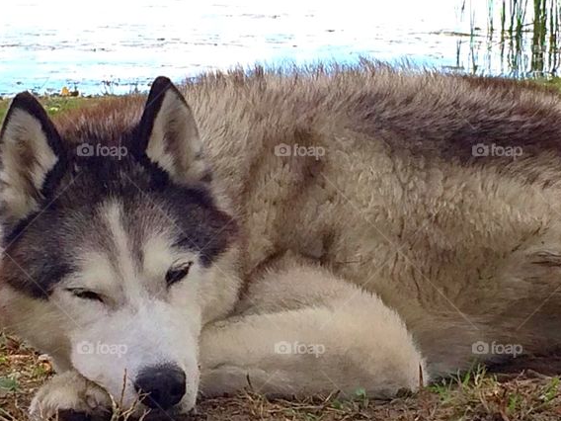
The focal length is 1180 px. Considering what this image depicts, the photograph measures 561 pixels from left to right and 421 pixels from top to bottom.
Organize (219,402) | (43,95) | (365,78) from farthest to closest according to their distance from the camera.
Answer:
(43,95) > (365,78) > (219,402)

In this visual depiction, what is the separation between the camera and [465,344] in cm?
396

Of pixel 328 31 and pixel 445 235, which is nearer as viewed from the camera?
pixel 445 235

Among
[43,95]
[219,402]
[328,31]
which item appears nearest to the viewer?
[219,402]

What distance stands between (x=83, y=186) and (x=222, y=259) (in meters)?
0.49

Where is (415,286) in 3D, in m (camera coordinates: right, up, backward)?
(0.45, -0.25, -3.89)

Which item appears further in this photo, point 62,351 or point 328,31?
point 328,31

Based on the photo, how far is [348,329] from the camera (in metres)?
3.60

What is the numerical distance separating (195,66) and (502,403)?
12.1m

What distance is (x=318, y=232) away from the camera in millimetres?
3883

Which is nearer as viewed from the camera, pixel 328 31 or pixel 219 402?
pixel 219 402

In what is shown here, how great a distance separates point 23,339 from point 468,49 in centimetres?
1334

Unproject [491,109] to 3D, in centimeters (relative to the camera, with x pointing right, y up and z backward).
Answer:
(75, 36, -419)

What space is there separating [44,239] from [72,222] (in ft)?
0.39

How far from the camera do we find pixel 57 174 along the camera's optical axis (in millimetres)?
3617

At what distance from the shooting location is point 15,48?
17.2m

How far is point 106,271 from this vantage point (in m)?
3.41

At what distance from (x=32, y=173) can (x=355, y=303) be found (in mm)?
1083

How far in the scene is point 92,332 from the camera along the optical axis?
341 cm

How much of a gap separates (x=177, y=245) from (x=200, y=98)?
0.86 m

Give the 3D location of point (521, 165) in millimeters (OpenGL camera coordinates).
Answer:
(824, 153, -4020)

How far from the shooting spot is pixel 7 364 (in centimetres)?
453

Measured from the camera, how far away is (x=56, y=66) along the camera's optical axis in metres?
15.7
